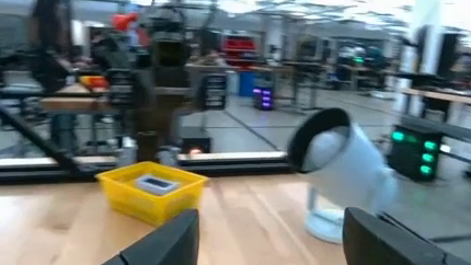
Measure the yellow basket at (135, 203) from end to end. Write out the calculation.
Actual size ~ 16.7 cm
Edges: (98, 178), (196, 206)
Size in the image = sqrt((196 - 98)**2 + (206 - 178)**2) = 102 px
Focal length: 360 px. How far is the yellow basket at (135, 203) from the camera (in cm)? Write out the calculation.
Depth = focal length * actual size / size in the image = 360 * 16.7 / 102 = 58.9 cm
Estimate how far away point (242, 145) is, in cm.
390.4
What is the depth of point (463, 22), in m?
3.953
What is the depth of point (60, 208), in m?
0.596
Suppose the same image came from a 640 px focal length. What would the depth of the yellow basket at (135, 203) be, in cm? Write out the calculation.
Depth = focal length * actual size / size in the image = 640 * 16.7 / 102 = 104.8 cm
